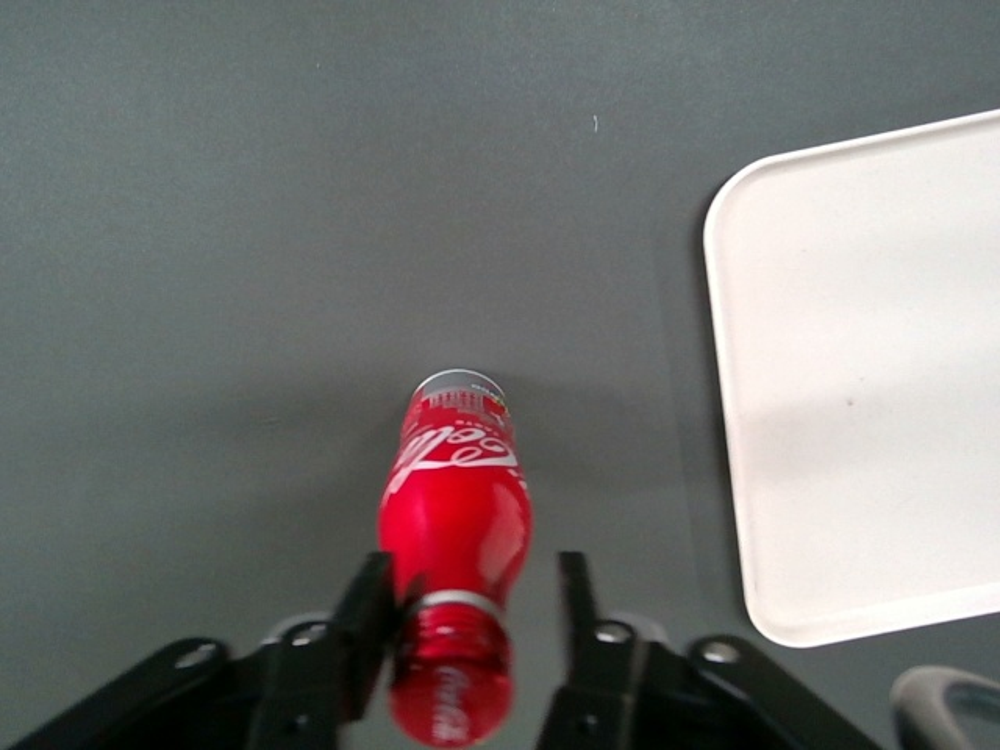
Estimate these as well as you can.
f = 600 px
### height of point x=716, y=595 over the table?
Approximately 0.0 in

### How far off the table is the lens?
Approximately 11.4 in

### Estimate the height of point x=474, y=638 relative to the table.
Approximately 7.2 in

